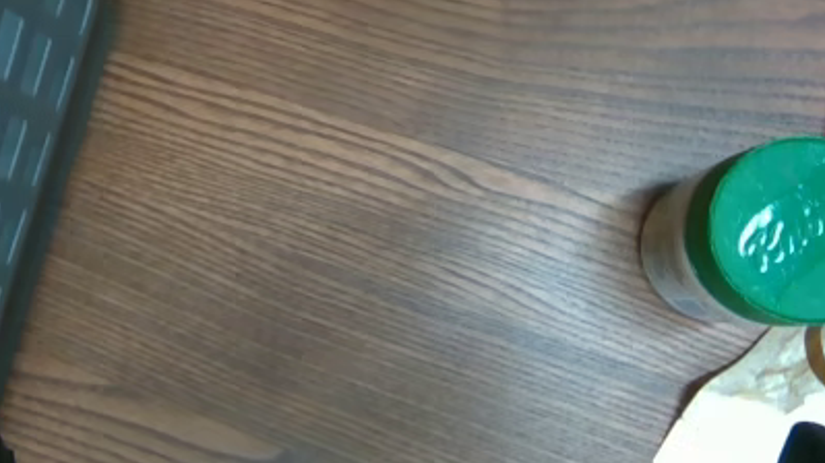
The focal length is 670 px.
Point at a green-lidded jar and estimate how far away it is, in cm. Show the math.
Location: (774, 240)
Opposite edges: (775, 141), (775, 323)
Apparent size = 323 − 141 = 182 px
Real size ≈ 6.3 cm
Depth = focal length × real size ÷ apparent size = 670 × 6.3 ÷ 182 = 23.2 cm
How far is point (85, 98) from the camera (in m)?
0.351
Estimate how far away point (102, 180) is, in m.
0.346
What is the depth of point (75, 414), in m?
0.334
